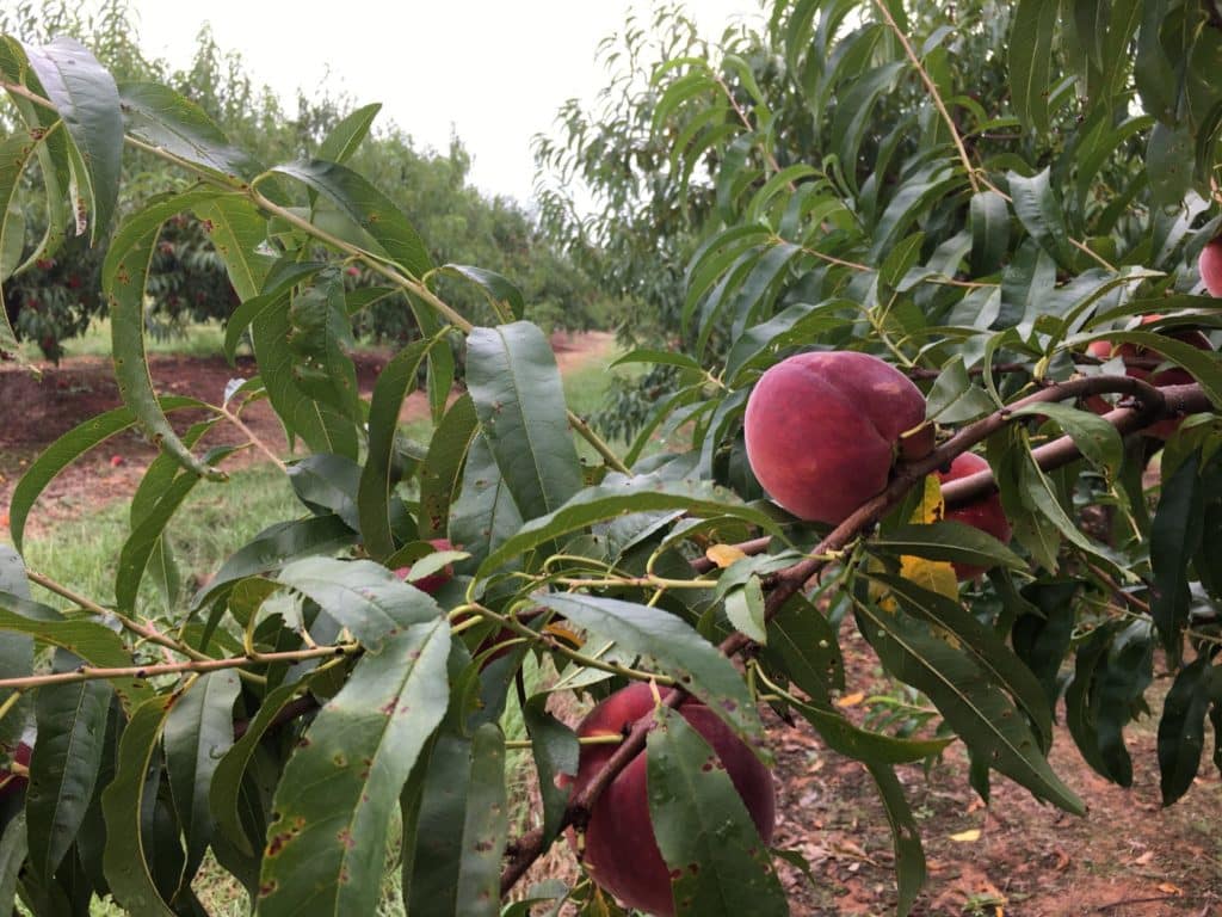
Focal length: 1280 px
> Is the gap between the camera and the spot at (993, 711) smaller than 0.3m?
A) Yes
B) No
B
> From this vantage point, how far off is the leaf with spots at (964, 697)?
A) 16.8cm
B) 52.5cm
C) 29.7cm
B
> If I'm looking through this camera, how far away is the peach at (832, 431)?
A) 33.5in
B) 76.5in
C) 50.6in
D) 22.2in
D
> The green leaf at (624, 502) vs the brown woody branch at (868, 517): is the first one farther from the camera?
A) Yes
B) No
B
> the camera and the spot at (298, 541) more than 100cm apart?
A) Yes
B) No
B
